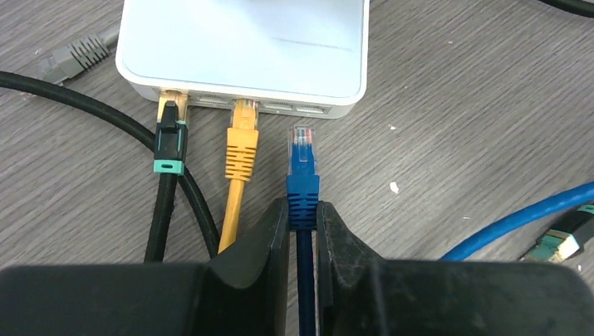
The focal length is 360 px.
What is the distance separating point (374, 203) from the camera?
0.168 metres

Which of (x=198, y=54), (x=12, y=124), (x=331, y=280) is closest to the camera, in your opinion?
(x=331, y=280)

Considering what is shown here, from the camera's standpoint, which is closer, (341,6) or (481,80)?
(341,6)

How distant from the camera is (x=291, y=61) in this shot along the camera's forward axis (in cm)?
15.2

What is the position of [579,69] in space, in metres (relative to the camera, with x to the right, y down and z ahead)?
(0.148, -0.052, 0.182)

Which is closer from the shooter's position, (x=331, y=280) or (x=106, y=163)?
(x=331, y=280)

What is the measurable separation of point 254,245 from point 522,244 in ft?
0.456

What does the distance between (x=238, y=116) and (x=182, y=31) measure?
0.042m

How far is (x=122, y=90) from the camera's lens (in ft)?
0.570

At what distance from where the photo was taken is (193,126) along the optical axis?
17.2 cm

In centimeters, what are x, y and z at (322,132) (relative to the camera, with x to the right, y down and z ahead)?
(1.3, -1.7, 17.3)

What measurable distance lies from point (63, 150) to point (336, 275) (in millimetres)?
153

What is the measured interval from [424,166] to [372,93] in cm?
4.4

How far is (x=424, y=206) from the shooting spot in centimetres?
16.9

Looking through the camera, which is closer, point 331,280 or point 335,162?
point 331,280

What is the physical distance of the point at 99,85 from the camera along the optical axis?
0.174 m

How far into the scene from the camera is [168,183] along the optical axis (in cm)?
14.7

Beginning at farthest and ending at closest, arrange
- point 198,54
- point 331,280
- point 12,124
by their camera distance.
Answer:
1. point 12,124
2. point 198,54
3. point 331,280

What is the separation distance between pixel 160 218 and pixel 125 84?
0.073 m

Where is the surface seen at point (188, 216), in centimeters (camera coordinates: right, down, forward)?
(-5.0, 2.2, 16.5)

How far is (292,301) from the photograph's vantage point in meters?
0.160

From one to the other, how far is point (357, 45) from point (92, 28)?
0.130 metres

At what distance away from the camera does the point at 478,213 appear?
16.9 centimetres
